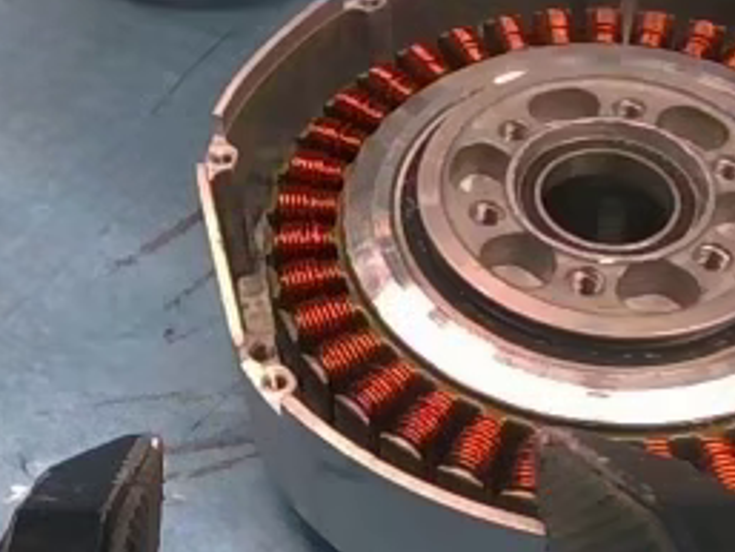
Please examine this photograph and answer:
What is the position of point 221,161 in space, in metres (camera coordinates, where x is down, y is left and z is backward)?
(-0.014, 0.018, -0.140)

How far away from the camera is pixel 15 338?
162 millimetres

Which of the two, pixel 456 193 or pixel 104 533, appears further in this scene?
pixel 456 193

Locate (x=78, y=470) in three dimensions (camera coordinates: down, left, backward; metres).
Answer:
(0.015, 0.022, -0.084)

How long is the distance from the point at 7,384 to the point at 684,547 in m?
0.108

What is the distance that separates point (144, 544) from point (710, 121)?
3.61 inches

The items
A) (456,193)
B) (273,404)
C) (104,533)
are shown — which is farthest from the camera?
(456,193)

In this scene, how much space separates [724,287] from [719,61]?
4.4 centimetres

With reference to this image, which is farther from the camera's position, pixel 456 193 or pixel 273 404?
pixel 456 193

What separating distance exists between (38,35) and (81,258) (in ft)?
0.191

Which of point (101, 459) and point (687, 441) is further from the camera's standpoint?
point (687, 441)

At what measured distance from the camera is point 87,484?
0.081 metres

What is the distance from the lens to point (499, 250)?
0.435 feet

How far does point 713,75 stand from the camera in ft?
0.491

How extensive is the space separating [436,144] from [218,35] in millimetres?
79

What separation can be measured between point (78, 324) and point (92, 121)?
4.5 cm

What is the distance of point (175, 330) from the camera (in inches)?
6.38

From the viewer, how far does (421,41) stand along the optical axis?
0.538ft

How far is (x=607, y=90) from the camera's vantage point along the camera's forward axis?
146 millimetres

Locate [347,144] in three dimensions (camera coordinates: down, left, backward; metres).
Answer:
(-0.017, 0.003, -0.147)

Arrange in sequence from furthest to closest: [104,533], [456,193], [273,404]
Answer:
[456,193] → [273,404] → [104,533]

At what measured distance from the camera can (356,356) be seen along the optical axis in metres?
0.126

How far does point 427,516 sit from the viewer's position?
0.108m
